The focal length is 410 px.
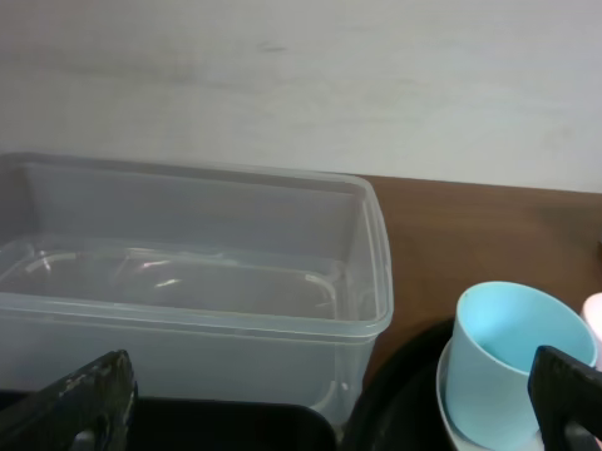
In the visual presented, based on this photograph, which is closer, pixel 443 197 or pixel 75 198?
pixel 75 198

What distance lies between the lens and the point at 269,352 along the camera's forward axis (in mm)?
213

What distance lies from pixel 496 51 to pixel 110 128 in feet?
1.806

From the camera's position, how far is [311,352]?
0.213 metres

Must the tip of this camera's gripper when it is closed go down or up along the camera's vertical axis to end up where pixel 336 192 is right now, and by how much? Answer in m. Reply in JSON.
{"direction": "up", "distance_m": 0.063}

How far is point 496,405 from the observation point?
217 millimetres

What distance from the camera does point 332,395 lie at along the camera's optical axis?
23.9 cm

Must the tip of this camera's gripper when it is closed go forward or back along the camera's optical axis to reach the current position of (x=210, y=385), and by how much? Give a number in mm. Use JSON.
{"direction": "forward", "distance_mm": 138}

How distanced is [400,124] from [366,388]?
421 millimetres

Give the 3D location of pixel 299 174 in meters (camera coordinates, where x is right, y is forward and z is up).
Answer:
(-0.001, 0.358, 0.044)

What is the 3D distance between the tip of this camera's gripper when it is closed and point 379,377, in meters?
0.208

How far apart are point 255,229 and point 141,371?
0.183m

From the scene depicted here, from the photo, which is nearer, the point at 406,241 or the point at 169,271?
the point at 169,271

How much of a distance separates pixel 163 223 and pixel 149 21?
299 mm

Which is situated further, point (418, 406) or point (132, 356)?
point (418, 406)

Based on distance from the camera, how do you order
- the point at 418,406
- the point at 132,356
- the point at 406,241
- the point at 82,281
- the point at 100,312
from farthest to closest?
the point at 406,241 → the point at 82,281 → the point at 418,406 → the point at 132,356 → the point at 100,312

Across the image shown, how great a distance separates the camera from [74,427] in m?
0.078

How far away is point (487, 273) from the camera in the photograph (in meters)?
0.427

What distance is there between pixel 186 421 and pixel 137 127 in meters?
0.473

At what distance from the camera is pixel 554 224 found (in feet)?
1.753

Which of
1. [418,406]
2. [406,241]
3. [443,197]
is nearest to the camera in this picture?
[418,406]

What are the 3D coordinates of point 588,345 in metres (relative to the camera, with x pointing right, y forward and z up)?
(0.160, 0.212, -0.067)

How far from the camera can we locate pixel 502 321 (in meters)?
0.258

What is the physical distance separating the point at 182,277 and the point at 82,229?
0.360 ft

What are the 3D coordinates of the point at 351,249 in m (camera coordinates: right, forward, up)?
(0.047, 0.373, -0.022)

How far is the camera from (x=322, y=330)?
0.201 meters

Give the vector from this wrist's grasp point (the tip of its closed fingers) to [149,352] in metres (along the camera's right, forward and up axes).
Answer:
(-0.086, 0.125, -0.033)
